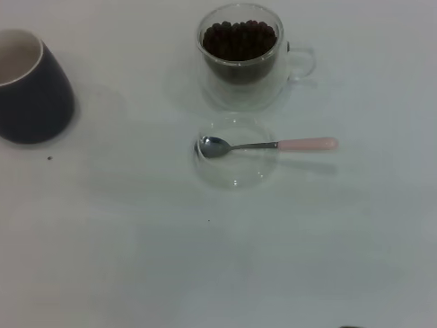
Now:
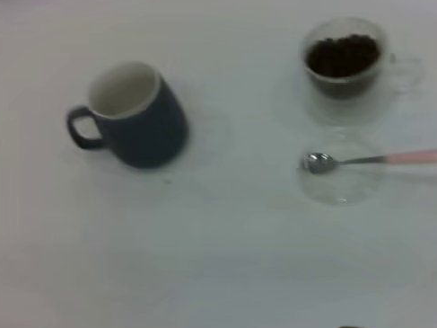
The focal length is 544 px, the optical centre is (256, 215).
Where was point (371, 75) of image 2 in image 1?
[267, 62]
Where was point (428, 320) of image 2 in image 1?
[314, 301]
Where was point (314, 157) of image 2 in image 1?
[208, 141]
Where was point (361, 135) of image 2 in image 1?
[255, 121]
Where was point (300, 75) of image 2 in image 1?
[195, 57]
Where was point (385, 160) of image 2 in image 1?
[279, 146]
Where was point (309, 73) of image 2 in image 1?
[205, 55]
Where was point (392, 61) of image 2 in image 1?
[287, 49]
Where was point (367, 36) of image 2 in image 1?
[263, 23]
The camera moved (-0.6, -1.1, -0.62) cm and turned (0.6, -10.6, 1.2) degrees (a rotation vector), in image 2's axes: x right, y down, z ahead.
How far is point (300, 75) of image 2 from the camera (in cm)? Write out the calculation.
In image 1: (195, 57)
Lens distortion: small
Without the rotation = (195, 57) rotated by (-0.6, 10.6, -1.2) degrees = (293, 64)
Parallax in y = 64 - 75 = -11 px
Pixels from centre = 64 - 215 = -151 px
Depth = (focal length · move down - pixels from centre · move ahead) / parallax = (544 · (-1.1) - (-151) · (-0.62)) / (-11) = (-598.4 - 93.62) / (-11) = -692.02 / (-11) = 62.9 cm
